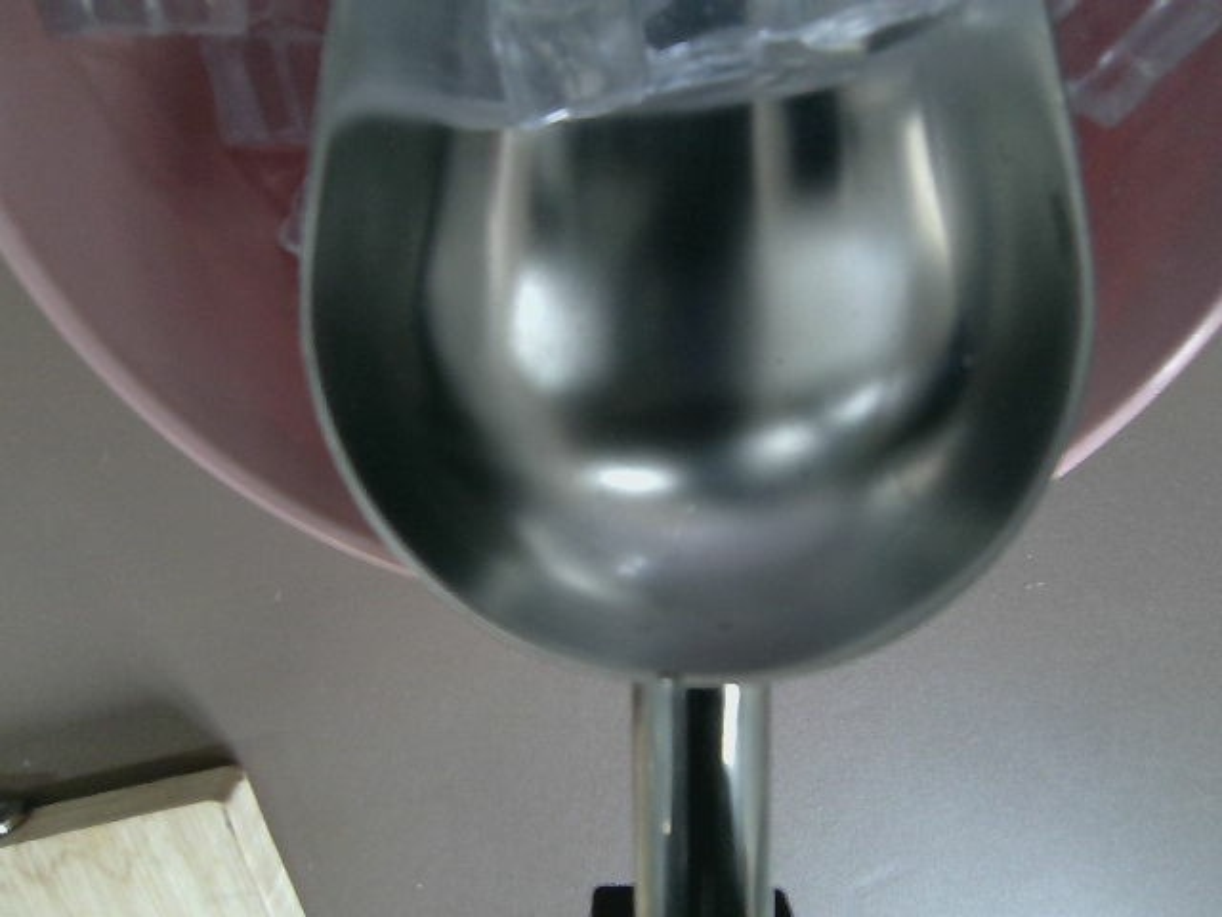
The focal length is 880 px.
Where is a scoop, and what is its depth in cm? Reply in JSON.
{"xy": [697, 390], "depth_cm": 12.3}
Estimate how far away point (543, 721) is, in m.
0.254
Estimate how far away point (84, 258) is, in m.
0.127
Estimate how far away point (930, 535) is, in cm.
12.1
